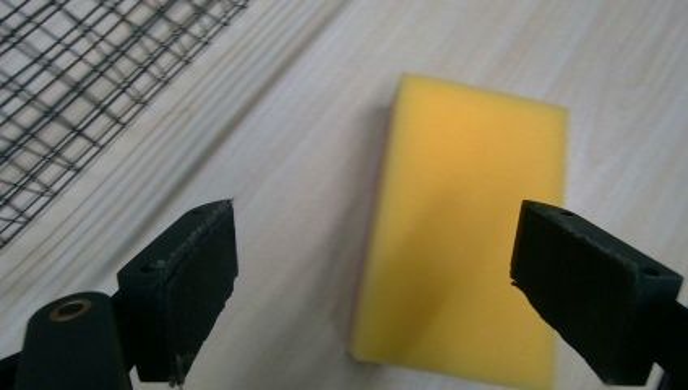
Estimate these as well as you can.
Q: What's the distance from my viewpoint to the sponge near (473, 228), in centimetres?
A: 13
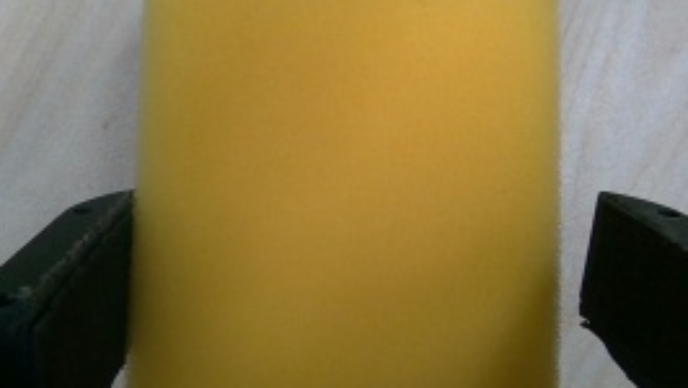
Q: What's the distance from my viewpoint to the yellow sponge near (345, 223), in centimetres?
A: 7
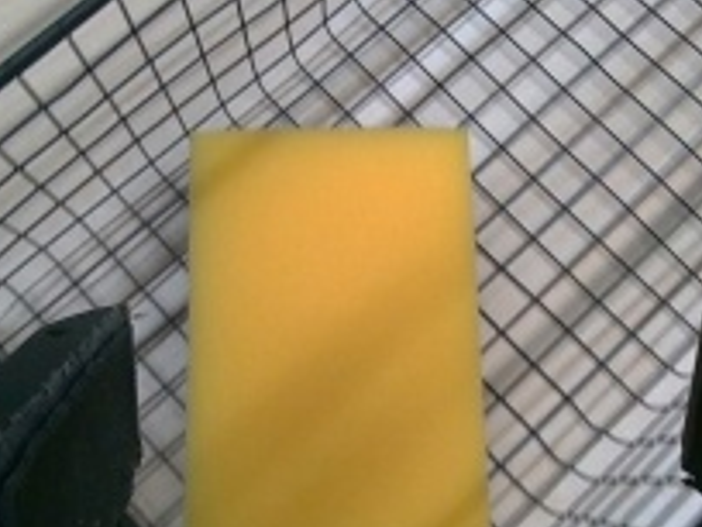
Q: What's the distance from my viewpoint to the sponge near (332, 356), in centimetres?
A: 17
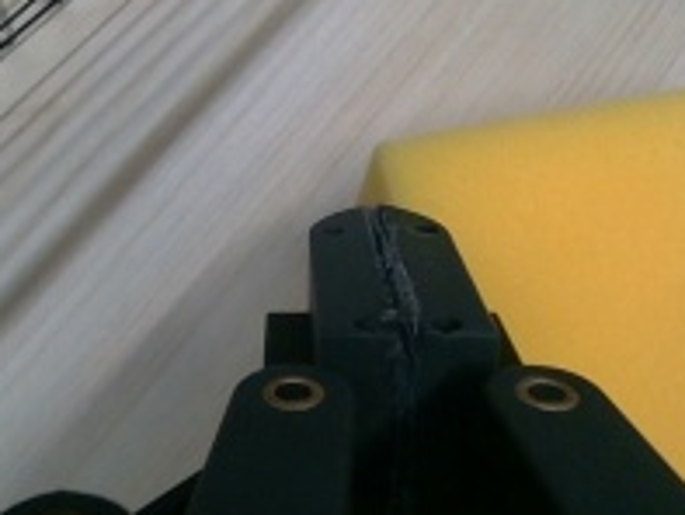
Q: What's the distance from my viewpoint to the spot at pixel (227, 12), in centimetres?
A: 15
